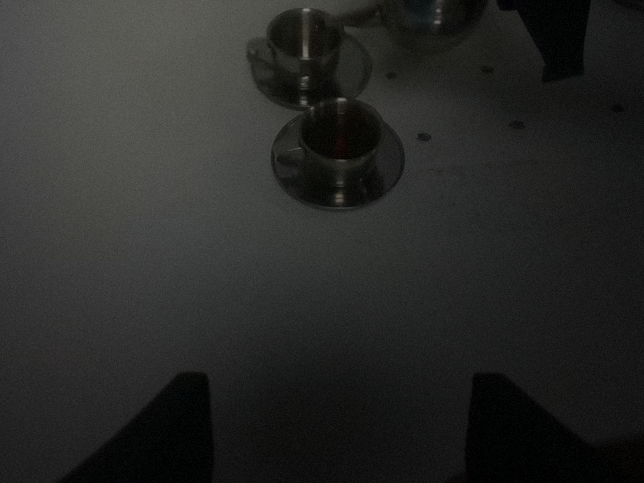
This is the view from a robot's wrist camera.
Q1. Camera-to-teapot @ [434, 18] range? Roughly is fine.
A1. Approx. 0.45 meters.

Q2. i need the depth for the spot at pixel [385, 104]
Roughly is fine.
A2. Approx. 0.51 meters.

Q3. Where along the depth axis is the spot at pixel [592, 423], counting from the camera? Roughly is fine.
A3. Approx. 0.31 meters.

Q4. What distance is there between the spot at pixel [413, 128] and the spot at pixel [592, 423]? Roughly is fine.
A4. Approx. 0.29 meters.

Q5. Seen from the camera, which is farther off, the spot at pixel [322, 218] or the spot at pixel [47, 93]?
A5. The spot at pixel [47, 93].

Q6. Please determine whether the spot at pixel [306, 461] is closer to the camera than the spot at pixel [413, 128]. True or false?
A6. True.

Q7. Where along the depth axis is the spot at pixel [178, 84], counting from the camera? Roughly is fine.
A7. Approx. 0.53 meters.

